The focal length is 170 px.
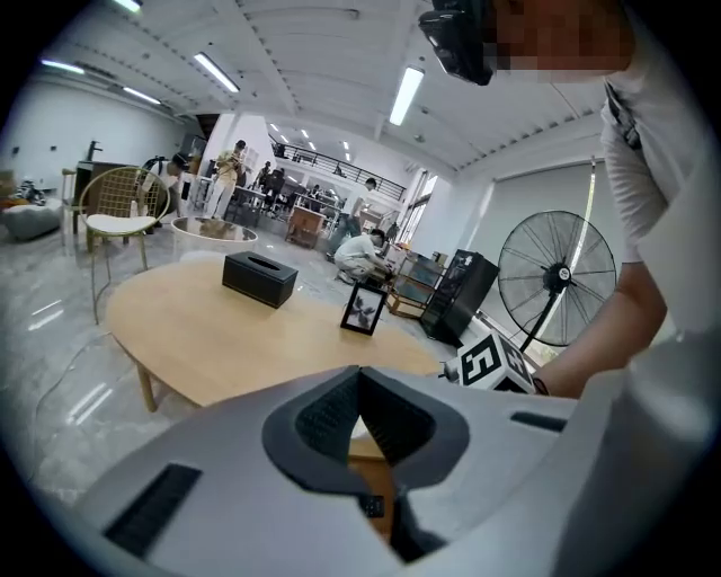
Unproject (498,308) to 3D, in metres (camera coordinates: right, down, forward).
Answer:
(1.693, 0.308, 1.669)

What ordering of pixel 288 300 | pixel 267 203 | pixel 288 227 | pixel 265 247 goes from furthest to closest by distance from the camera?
pixel 267 203 > pixel 288 227 > pixel 265 247 > pixel 288 300

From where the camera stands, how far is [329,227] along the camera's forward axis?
13.496 ft

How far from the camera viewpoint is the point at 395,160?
4.423 metres

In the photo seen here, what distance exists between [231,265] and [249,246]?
686 mm

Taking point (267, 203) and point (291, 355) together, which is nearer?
point (291, 355)

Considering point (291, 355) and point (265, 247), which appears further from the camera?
point (265, 247)

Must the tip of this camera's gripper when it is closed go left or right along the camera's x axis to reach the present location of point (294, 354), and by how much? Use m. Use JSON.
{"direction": "left", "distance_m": 0.151}

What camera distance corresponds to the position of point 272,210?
3983mm

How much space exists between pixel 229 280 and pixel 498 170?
3.514 metres

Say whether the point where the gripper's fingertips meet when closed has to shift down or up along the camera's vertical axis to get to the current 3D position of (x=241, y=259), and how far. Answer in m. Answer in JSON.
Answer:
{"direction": "up", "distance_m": 0.123}

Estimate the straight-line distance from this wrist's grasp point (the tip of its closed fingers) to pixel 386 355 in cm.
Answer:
41.3

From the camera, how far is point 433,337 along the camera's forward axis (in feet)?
5.934

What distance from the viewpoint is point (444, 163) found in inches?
117.09

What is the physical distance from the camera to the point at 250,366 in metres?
0.275

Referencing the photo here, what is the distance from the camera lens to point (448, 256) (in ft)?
8.842

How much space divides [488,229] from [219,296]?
10.222 feet

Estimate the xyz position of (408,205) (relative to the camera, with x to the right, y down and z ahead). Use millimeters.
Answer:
(1548, -2346, 4754)

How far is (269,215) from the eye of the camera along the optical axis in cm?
381.8

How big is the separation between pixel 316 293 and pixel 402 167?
16.177 feet

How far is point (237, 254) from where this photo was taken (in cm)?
47.1

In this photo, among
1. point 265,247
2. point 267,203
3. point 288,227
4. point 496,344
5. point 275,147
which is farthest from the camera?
point 275,147

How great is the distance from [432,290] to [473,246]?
1.109 meters

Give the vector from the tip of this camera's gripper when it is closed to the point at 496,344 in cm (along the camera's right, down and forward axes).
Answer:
(14.8, 1.6, 4.2)

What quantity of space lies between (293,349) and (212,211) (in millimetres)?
3754

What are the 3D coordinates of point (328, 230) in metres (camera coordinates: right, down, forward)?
(-0.735, -1.325, 4.134)

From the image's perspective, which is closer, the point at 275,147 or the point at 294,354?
the point at 294,354
